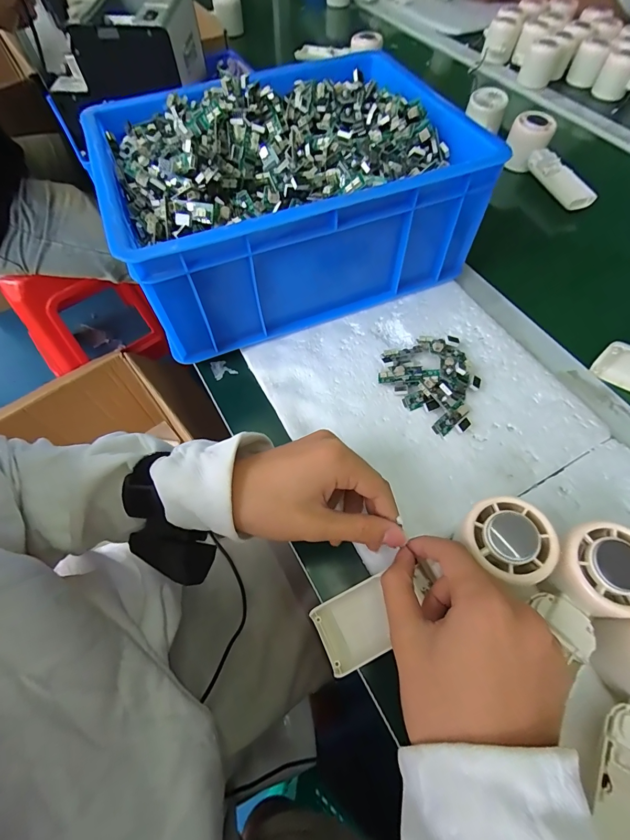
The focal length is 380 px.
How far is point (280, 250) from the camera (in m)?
0.329
